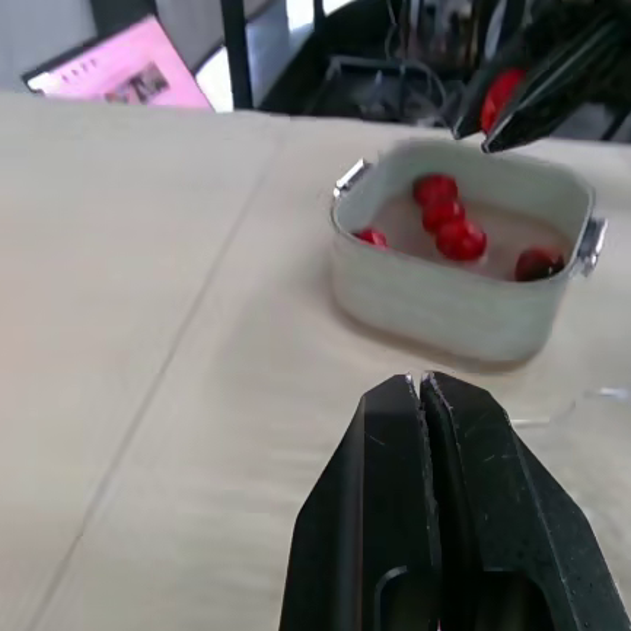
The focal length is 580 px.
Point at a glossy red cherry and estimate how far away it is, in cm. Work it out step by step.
Pixel: (442, 212)
Endpoints: (423, 223), (461, 204)
Span in the image = sqrt((461 - 423)^2 + (223 - 204)^2) = 42 px
Physical span: about 2.8 cm
Depth = focal length * physical span / span in the image = 580 * 2.8 / 42 = 38.7 cm
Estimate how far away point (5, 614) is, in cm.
24.2
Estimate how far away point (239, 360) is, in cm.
35.3
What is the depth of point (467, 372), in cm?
35.1
